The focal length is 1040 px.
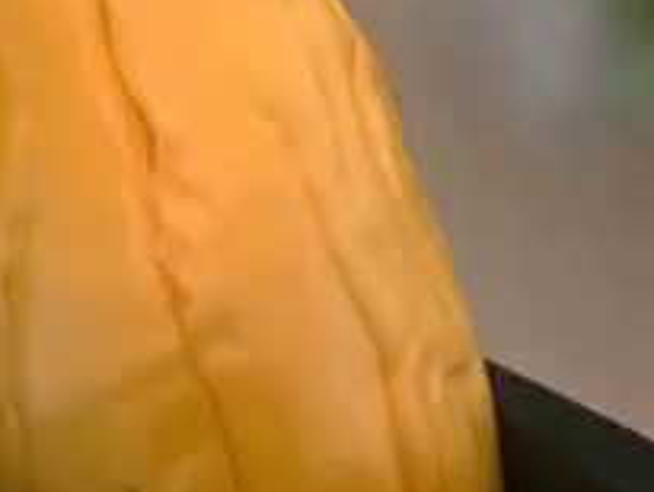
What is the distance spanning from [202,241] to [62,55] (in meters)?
0.018

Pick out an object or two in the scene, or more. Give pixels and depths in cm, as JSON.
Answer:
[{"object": "fruit", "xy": [196, 276], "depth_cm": 7.6}]

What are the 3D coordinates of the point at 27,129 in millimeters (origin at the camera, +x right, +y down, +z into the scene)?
(-23, -9, 78)

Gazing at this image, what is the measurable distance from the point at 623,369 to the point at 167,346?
0.167 m

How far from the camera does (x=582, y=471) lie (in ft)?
0.285

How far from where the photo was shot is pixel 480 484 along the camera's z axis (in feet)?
0.292

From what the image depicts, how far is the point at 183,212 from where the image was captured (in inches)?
3.04

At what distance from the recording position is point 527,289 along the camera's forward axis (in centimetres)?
23.1

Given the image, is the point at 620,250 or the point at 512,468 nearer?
the point at 512,468

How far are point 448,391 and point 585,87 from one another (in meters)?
0.189

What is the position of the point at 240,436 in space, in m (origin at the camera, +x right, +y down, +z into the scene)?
(-0.007, 0.014, 0.077)

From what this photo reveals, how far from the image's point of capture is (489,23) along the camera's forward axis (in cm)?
26.7

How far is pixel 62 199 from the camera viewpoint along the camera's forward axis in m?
0.077

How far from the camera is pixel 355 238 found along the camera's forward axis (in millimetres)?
84

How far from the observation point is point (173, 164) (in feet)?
0.255

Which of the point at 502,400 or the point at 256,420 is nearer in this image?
the point at 256,420

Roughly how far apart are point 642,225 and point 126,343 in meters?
0.189

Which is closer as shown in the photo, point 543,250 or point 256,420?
point 256,420
